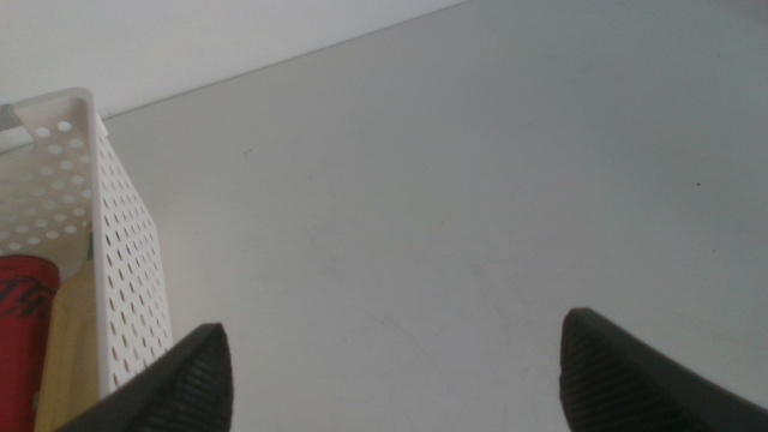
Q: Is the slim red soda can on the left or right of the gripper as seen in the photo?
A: left
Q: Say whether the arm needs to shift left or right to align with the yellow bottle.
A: left
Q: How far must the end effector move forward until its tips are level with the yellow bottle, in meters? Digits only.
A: 0.172
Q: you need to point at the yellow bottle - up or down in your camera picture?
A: down
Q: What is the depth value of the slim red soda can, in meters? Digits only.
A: 0.405
